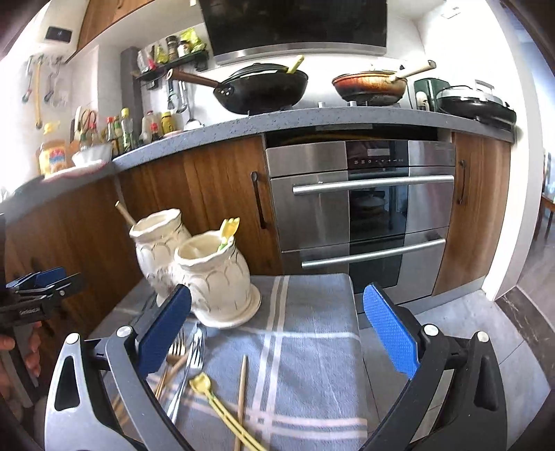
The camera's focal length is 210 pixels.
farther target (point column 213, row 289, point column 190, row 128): point column 190, row 128
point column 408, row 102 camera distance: 31.6 in
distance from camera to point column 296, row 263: 24.2 in
